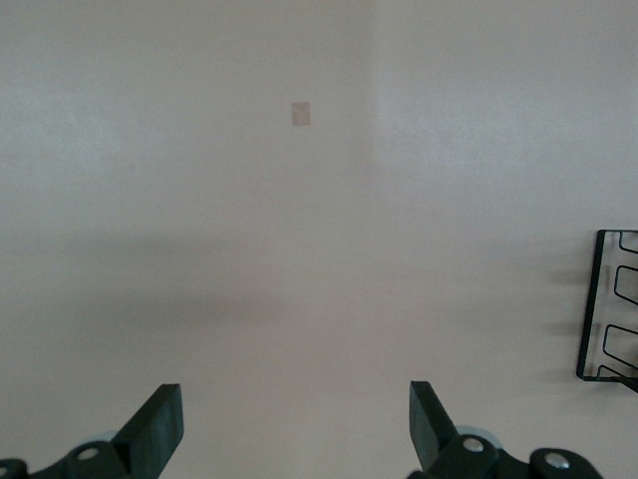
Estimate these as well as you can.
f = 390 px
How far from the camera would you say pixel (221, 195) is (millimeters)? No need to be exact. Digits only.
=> 519
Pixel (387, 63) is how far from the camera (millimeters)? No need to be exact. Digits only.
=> 499
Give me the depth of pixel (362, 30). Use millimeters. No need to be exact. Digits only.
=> 491
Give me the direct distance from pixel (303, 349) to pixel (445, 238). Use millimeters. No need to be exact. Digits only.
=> 256
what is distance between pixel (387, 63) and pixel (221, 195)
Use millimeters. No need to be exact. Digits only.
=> 277
